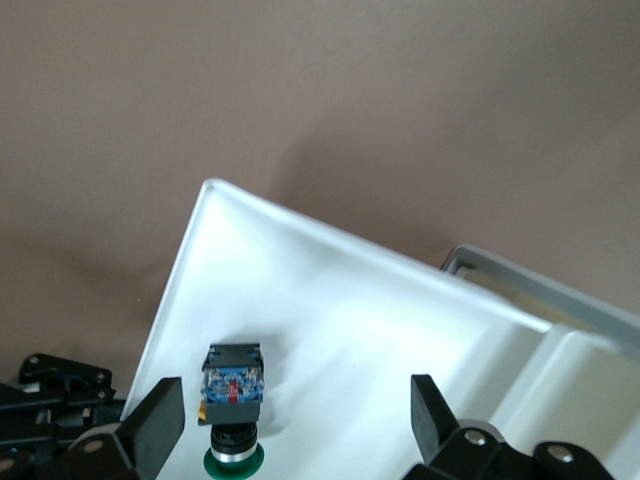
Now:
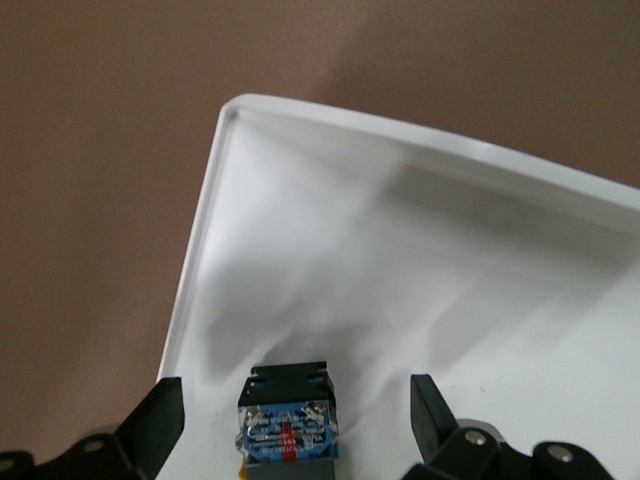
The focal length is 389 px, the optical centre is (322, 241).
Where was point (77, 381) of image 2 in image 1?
[60, 314]
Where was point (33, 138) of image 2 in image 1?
[54, 136]
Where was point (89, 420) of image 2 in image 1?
[65, 344]
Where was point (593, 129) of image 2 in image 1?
[444, 186]
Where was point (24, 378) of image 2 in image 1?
[20, 307]
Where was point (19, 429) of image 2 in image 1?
[10, 345]
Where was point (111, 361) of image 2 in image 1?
[88, 302]
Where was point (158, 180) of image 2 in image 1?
[141, 178]
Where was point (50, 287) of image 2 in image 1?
[50, 243]
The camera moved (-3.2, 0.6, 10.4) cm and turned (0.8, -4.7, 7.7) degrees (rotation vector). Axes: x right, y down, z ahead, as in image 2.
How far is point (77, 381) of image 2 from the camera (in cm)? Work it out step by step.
In image 1: (60, 314)
Lens distortion: small
Without the rotation = (60, 314) rotated by (-0.8, 4.7, -7.7) degrees = (115, 347)
Parallax in x = 115 - 77 = 38 px
Pixels from centre = 115 - 322 = -207 px
Depth = (focal length * move right - pixels from centre * move ahead) / parallax = (389 * (-3.2) - (-207) * 10.4) / 38 = (-1244.8 - (-2152.8)) / 38 = 908 / 38 = 23.9 cm
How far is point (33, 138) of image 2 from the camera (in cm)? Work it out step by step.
In image 1: (54, 136)
Lens distortion: small
Without the rotation = (54, 136) rotated by (-0.8, 4.7, -7.7) degrees = (89, 180)
Parallax in x = 89 - 33 = 56 px
Pixels from centre = 89 - 322 = -233 px
Depth = (focal length * move right - pixels from centre * move ahead) / parallax = (389 * (-3.2) - (-233) * 10.4) / 56 = (-1244.8 - (-2423.2)) / 56 = 1178.4 / 56 = 21.0 cm
